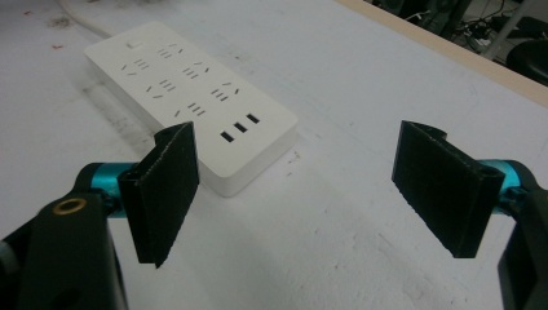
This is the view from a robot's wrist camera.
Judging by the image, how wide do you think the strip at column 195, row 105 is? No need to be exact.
about 4 in
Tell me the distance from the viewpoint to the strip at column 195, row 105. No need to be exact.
about 9 in
